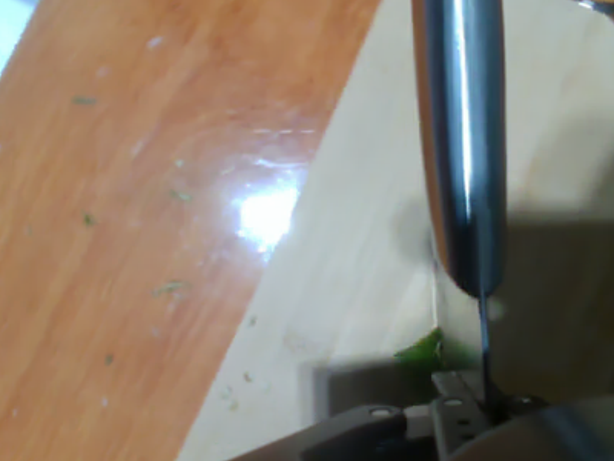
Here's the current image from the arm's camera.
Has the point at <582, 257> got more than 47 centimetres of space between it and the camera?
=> No
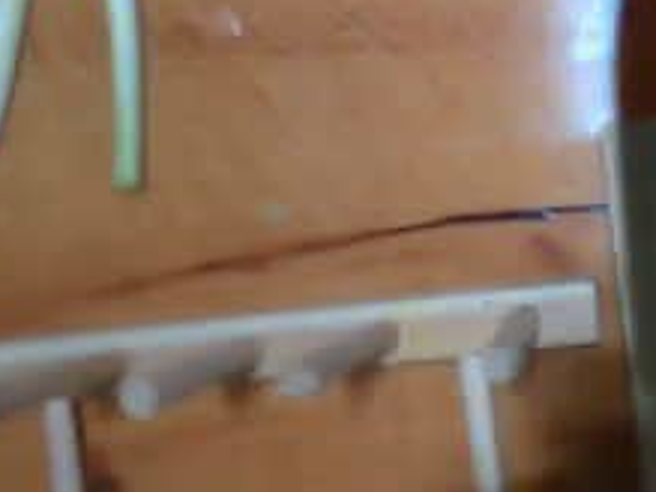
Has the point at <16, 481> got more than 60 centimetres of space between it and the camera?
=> No
